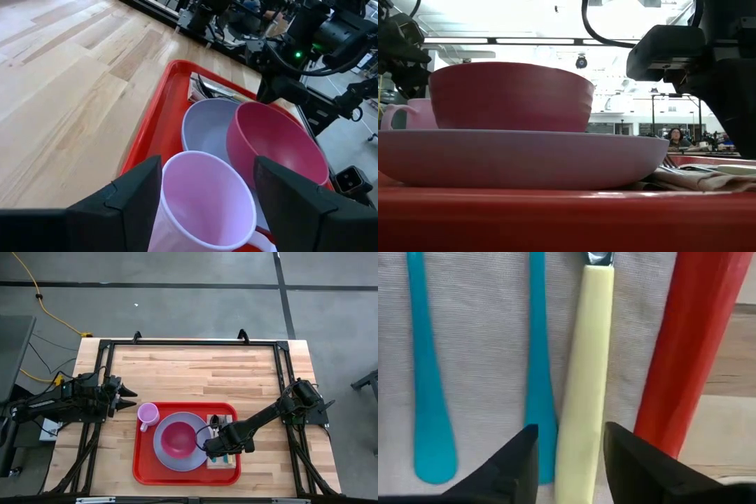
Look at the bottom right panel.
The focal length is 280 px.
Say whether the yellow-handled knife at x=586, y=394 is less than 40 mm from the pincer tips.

Yep.

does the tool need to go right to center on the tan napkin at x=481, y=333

Nope.

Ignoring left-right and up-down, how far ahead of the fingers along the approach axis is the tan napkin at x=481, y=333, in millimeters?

Something like 11 mm.

